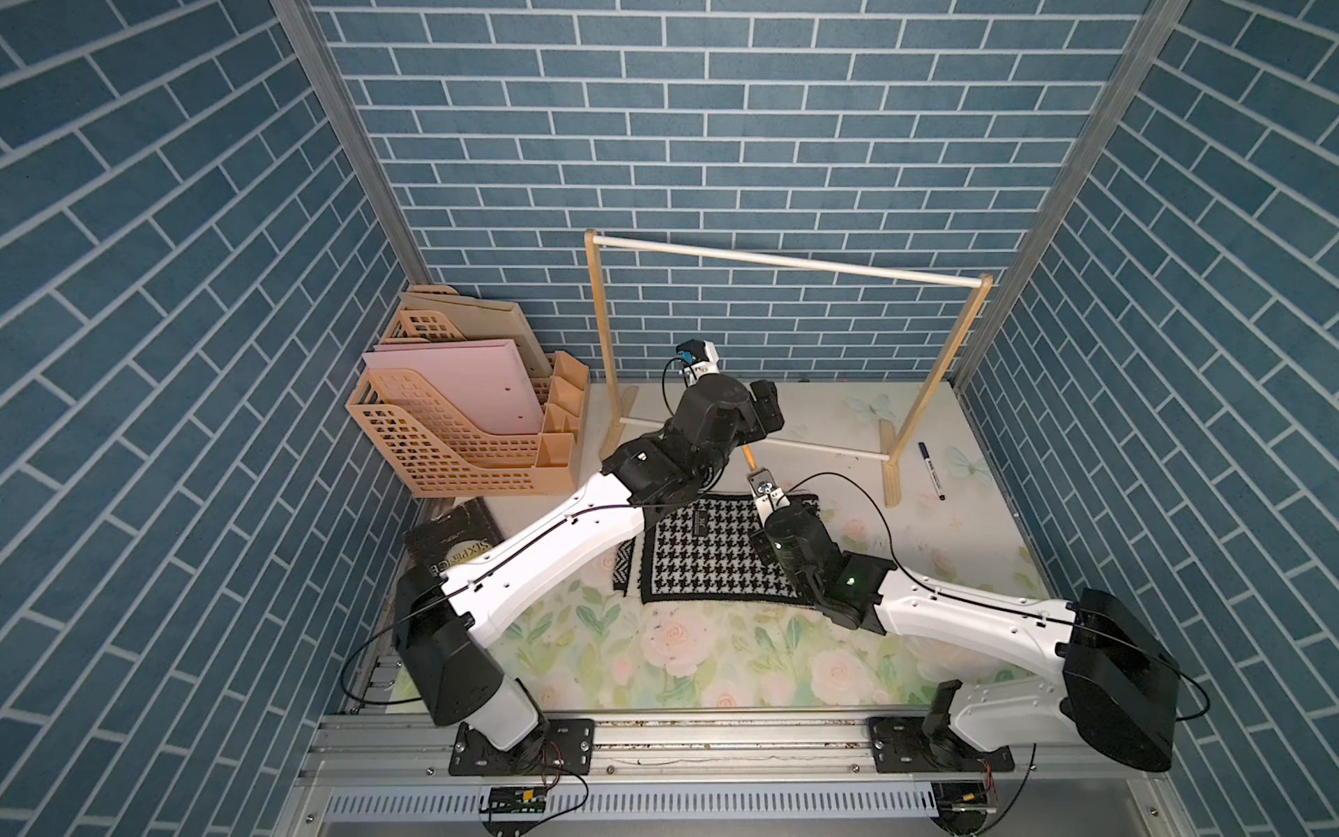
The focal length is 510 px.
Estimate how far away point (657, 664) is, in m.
0.830
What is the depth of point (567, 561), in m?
0.471
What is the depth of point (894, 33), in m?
0.739
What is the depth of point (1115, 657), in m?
0.476
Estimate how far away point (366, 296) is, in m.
0.886
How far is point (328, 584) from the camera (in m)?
0.785
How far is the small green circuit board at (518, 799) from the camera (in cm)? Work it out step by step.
Edges: (490, 799), (547, 799)
Real size ≈ 8.2 cm
Size in pixels = 547 - 490 = 57 px
Depth = focal length × real size / size in pixels = 510 × 8.2 / 57 = 73.4 cm
